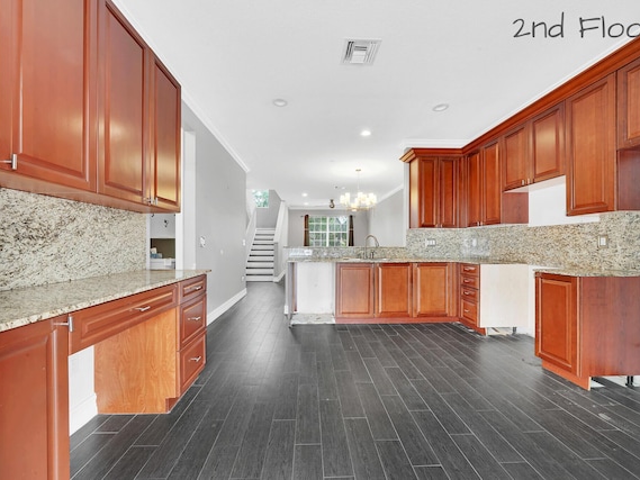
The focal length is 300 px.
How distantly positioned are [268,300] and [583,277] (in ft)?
15.3

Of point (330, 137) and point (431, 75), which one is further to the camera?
point (330, 137)

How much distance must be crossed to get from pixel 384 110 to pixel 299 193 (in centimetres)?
676

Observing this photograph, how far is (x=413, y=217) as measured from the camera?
192 inches

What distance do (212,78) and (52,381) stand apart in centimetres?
289

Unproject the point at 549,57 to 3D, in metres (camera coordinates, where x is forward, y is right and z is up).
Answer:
(2.65, 2.00, 1.59)

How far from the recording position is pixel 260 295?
641 cm

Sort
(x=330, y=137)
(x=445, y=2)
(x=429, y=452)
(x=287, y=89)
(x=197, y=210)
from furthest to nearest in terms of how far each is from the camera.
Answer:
(x=330, y=137) > (x=197, y=210) > (x=287, y=89) > (x=445, y=2) > (x=429, y=452)

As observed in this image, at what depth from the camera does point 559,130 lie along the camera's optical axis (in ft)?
9.77

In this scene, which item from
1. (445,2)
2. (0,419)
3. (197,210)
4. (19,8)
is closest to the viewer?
(0,419)

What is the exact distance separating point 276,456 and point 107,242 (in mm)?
1828

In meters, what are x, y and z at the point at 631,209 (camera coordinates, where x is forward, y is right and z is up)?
(2.40, 2.45, 0.24)

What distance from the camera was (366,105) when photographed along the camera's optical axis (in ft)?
11.8

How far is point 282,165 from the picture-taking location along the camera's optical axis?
6.60 metres

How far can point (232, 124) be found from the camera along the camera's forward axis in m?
4.21

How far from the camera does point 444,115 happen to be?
12.6ft

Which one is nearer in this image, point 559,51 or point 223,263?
point 559,51

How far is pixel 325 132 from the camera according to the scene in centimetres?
451

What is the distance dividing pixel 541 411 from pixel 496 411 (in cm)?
31

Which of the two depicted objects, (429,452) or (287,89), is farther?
(287,89)

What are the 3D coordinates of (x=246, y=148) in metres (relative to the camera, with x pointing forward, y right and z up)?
(5.33, -1.29, 1.60)

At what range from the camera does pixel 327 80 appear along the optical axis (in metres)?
3.05

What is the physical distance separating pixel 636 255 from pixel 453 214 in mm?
2346
